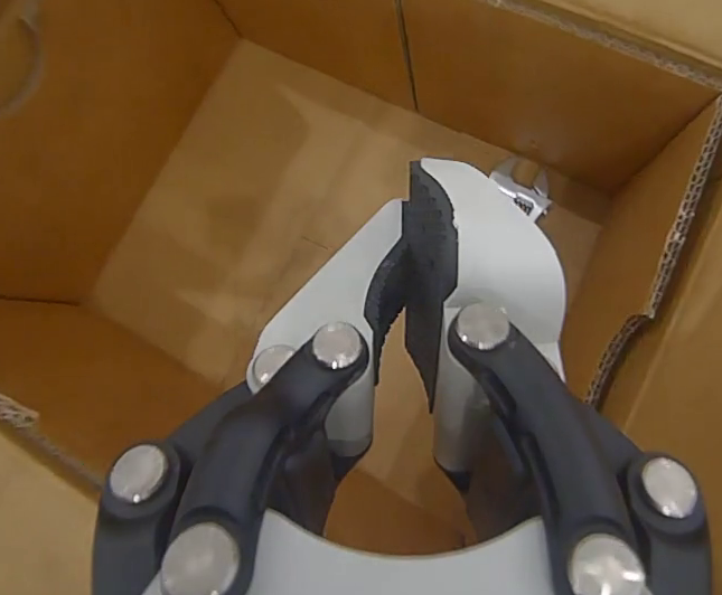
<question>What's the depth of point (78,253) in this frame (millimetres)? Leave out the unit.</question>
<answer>363</answer>
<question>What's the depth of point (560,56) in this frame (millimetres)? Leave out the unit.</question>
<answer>207</answer>
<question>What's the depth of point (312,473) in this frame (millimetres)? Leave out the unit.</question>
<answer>88</answer>
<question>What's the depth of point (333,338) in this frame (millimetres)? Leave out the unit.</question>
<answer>89</answer>
